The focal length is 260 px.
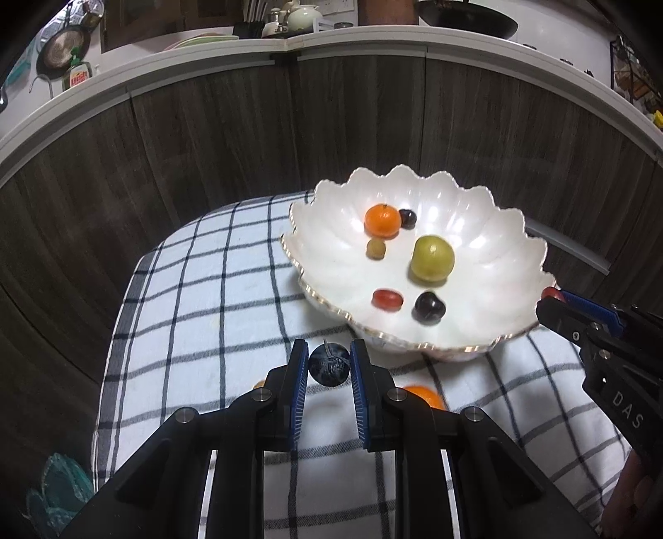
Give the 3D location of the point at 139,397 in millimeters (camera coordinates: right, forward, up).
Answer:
(-183, 177, -112)

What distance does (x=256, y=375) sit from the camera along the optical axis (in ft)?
0.66

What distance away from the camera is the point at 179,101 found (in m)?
0.35

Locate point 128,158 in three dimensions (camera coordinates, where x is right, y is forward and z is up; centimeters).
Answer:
(-37.2, 32.4, 23.0)

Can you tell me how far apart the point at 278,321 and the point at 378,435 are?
0.620ft

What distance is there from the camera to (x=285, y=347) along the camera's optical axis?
0.22m

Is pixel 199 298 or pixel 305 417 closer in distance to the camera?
pixel 305 417

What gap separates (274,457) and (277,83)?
77.4 cm

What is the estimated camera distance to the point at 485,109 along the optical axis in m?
0.36

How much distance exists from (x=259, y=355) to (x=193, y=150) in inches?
18.65

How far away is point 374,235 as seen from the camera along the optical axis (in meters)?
0.32

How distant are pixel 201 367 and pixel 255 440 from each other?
0.590ft

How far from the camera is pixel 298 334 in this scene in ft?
0.76

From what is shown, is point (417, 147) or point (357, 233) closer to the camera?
point (357, 233)

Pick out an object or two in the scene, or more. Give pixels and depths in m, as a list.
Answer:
- dark berry [330,365]: 0.114 m

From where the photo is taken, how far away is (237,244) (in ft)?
1.09

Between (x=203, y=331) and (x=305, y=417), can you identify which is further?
(x=203, y=331)

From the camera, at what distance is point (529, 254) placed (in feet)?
0.71
